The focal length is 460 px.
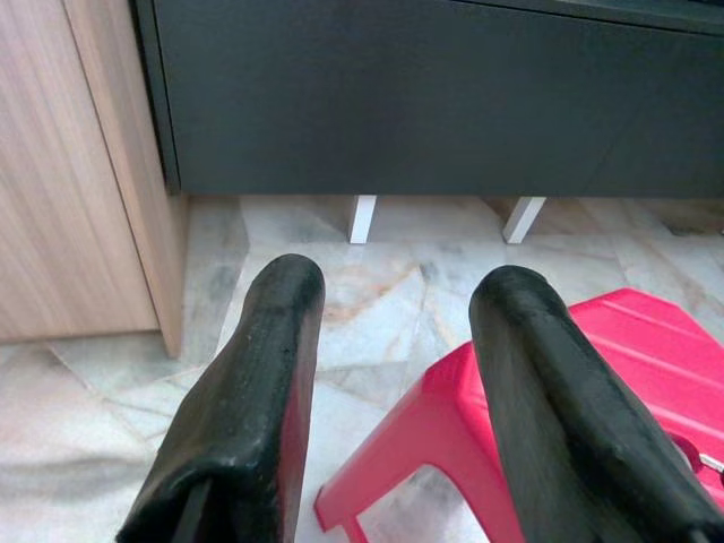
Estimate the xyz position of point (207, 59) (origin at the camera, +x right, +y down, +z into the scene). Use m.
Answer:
(-0.200, -0.271, 0.581)

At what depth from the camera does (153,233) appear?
60.7cm

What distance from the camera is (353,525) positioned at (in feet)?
1.800

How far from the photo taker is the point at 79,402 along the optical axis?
0.701 meters

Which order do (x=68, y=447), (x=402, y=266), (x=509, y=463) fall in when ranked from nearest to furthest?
(x=509, y=463) → (x=68, y=447) → (x=402, y=266)

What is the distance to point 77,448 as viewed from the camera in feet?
2.159

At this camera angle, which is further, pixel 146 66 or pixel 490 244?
pixel 490 244

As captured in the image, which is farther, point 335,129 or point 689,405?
point 335,129

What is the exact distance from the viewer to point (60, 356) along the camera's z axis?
2.440 feet

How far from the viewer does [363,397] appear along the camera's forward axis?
0.793 m

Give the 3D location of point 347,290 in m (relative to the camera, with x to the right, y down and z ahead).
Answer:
(-0.033, 0.041, 0.951)

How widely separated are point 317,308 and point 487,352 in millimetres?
39

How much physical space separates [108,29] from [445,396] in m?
0.457

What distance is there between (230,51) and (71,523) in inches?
25.64

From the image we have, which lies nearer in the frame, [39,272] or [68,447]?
[39,272]

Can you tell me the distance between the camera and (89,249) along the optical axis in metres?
0.556

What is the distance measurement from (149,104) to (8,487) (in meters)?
0.552

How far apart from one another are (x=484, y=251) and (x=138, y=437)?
0.821 metres

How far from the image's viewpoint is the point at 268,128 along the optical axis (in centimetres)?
67.5

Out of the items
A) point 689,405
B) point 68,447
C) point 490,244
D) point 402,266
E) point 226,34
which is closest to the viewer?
point 689,405

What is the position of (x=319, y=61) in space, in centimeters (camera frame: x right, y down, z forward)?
(-6.0, -28.3, 61.4)

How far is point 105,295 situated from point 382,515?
50.6 cm

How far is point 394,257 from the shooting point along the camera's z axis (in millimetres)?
1041
